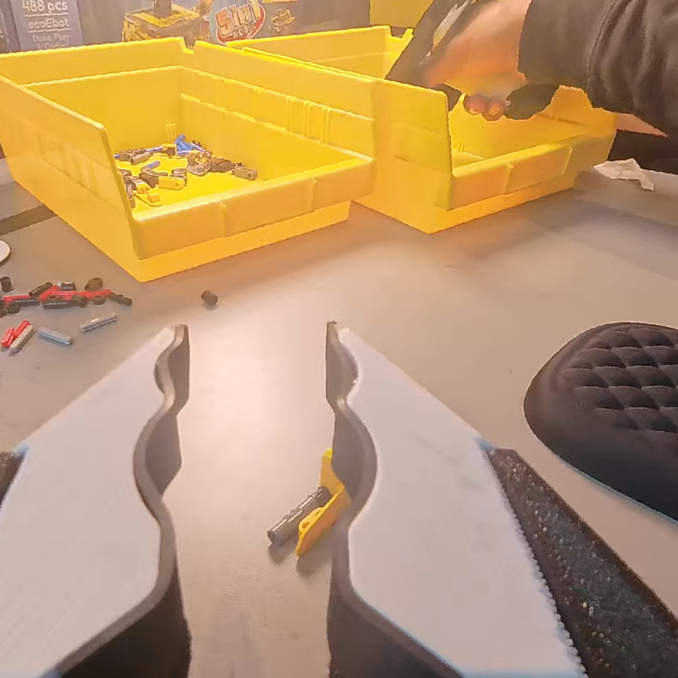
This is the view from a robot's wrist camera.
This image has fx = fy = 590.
The range from the camera to pixel <141, 170> is 538 mm.
The estimated depth of pixel <572, 605> from the camera is 72 mm.
The estimated depth of pixel <149, 263> from the camera is 380 mm.
Comparing how far pixel <68, 169> and pixel <79, 78> are from the camera, the farther is pixel <79, 78>.
Between pixel <25, 32> and pixel <445, 662>, the one that comes first in depth is pixel <445, 662>.
